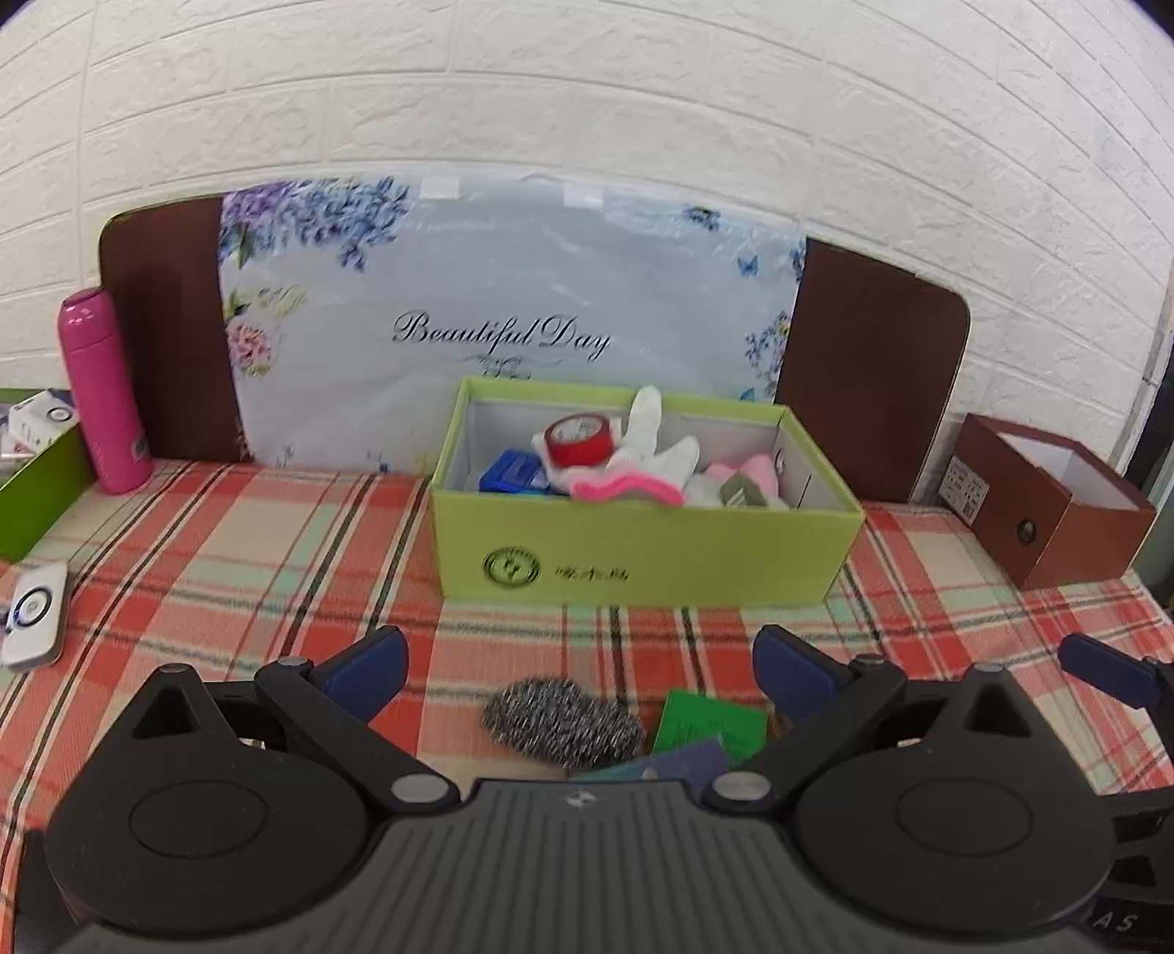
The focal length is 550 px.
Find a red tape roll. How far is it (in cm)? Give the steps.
Location: (580, 439)
Edge pixels: (547, 448), (611, 434)
Span in pixels = √((611 − 547)² + (448 − 434)²) = 66 px
True span ≈ 4.5 cm
Depth = focal length × true span / span in pixels = 550 × 4.5 / 66 = 37.5 cm
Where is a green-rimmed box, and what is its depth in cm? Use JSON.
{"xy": [499, 544], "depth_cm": 32.6}
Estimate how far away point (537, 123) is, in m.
0.349
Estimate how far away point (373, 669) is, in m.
0.114
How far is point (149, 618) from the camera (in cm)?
28.6
